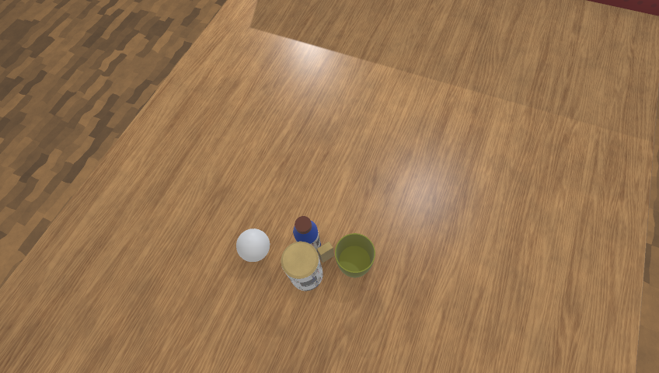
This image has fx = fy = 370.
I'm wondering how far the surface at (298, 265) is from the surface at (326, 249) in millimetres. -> 89
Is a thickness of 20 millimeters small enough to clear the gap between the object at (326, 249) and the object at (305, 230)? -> No.
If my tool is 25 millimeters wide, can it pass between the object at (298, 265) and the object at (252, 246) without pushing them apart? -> Yes.
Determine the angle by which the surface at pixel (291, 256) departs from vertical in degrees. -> 90
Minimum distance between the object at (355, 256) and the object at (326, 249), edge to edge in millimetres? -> 5
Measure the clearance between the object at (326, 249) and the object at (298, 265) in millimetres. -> 7
